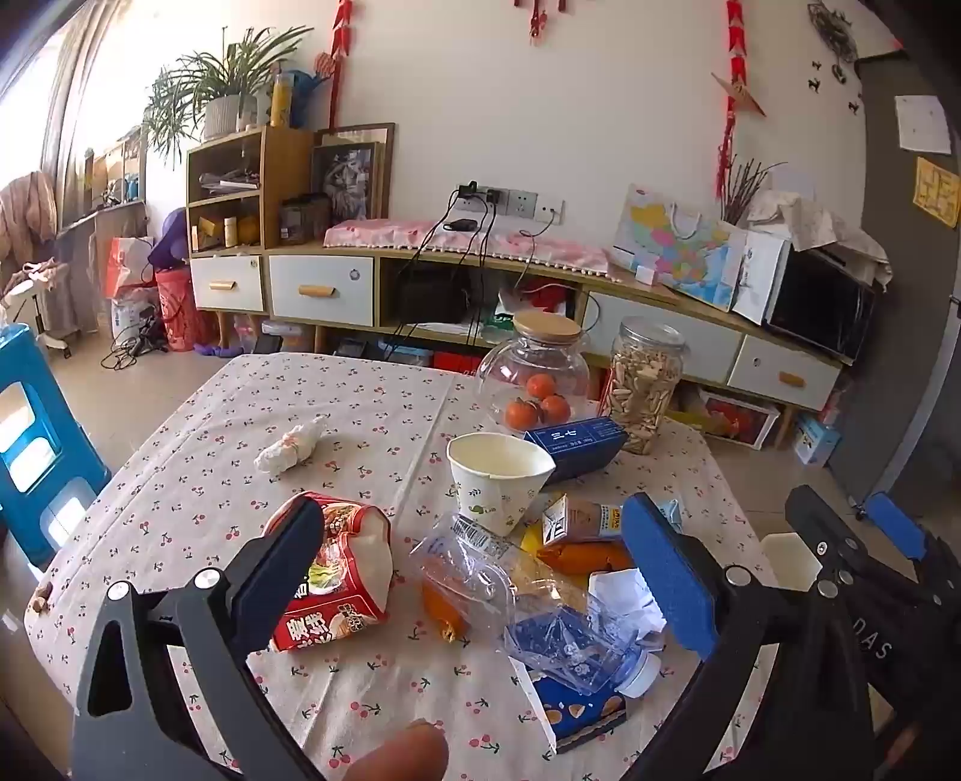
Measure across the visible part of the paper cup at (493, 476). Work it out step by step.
Real size ≈ 8.0 cm
Edge pixels: (447, 450), (533, 499)
Size in the image = √((533 − 447)² + (499 − 450)²) = 99 px
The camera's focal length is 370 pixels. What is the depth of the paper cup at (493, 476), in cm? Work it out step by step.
Distance from the camera = focal length × real size ÷ size in the image = 370 × 8.0 ÷ 99 = 29.9 cm
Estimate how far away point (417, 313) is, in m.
1.011
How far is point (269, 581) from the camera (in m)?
0.070
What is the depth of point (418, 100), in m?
0.899
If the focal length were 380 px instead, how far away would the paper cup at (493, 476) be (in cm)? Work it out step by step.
Distance from the camera = focal length × real size ÷ size in the image = 380 × 8.0 ÷ 99 = 30.7 cm
